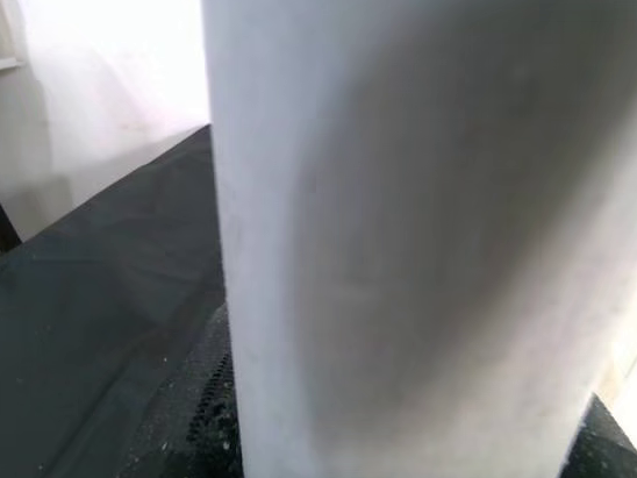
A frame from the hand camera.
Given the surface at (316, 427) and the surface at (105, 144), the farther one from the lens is the surface at (105, 144).
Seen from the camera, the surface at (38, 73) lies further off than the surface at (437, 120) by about 772 millimeters.
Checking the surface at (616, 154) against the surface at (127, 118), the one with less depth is the surface at (616, 154).
